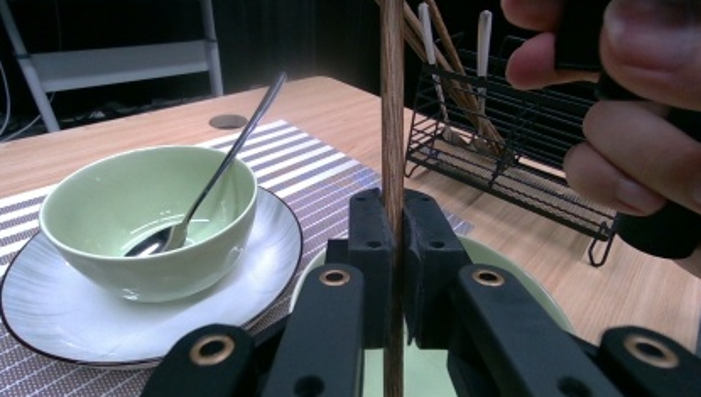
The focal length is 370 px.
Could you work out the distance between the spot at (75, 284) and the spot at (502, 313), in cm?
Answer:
Estimated: 28.1 cm.
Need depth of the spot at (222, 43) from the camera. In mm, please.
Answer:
Looks like 2060 mm.
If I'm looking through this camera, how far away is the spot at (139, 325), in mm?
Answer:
Around 228 mm.
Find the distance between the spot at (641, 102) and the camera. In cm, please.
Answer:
About 11.7 cm.
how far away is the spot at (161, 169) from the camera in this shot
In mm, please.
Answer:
Looks like 275 mm.
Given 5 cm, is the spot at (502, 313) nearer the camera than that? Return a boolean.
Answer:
False
